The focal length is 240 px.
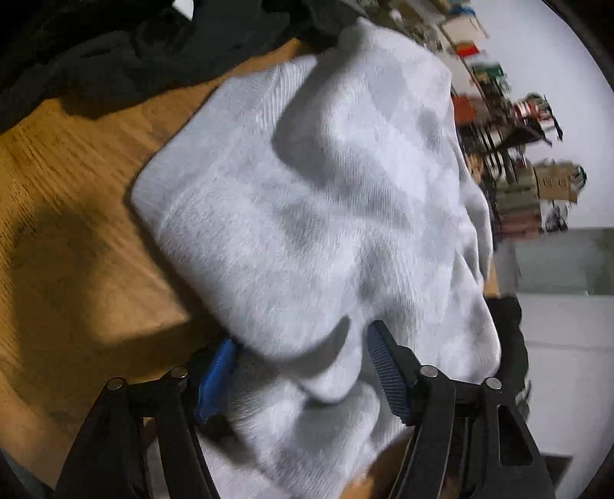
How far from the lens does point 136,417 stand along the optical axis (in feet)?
0.163

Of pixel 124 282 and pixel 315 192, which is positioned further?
pixel 315 192

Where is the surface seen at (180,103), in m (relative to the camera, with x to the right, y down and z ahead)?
(-0.062, -0.080, 0.086)

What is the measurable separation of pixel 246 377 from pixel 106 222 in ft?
0.299

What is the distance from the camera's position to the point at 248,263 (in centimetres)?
8.8

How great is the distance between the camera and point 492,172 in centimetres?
152.1

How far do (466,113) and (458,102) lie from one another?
106mm

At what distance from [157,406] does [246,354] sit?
50 mm

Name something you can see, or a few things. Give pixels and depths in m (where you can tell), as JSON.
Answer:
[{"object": "honey-coloured wood-grain table", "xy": [76, 214]}, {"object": "pale grey-white knitted sweater", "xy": [307, 199], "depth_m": 0.105}]

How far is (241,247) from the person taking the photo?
0.087 meters

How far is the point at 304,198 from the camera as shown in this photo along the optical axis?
0.105 meters

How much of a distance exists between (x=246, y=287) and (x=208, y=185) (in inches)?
1.70

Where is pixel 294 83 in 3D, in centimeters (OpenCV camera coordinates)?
(-0.6, -9.9, 10.2)

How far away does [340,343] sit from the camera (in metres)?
0.106

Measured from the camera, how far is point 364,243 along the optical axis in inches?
4.52

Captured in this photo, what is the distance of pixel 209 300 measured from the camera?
0.286ft

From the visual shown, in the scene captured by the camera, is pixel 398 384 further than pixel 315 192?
No
